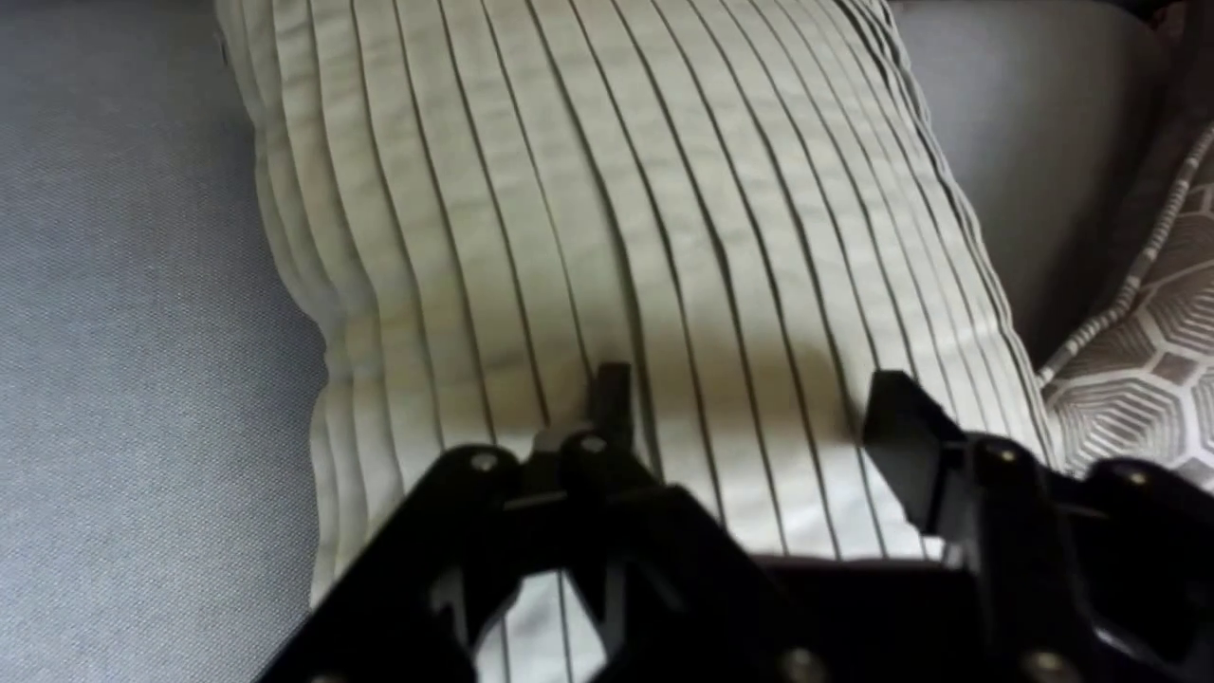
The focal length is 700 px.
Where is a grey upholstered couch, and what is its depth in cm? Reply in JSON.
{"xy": [162, 363], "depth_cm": 27.5}
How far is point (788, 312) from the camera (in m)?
0.194
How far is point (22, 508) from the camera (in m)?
0.250
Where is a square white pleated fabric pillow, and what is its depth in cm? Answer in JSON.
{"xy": [583, 183], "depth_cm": 19.5}
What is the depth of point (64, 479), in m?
0.255
